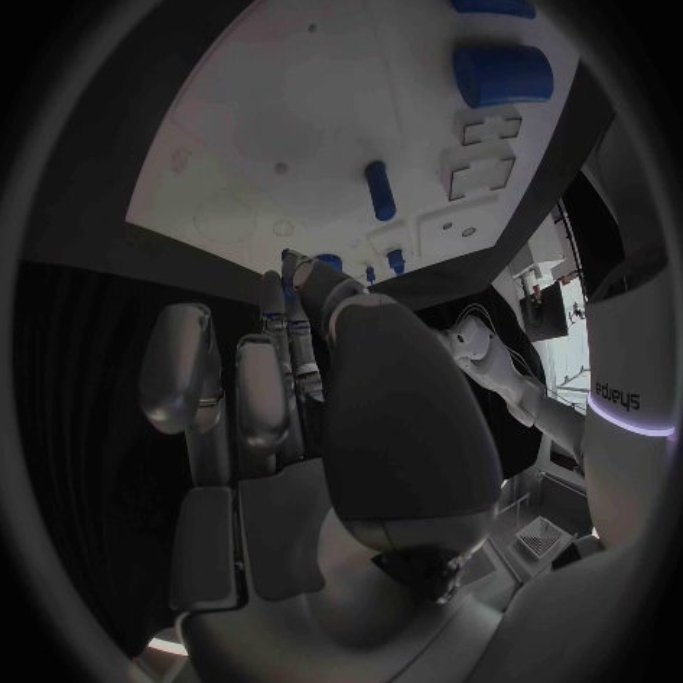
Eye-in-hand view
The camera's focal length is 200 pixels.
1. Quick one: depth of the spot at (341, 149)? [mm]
About 109 millimetres.
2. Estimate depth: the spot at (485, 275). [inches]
About 18.6 inches.
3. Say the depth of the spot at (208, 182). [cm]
About 11.3 centimetres.
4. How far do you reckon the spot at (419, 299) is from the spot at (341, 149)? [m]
About 0.553 metres.
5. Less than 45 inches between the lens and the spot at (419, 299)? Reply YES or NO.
YES.
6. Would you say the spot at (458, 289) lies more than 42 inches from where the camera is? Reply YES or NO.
NO.
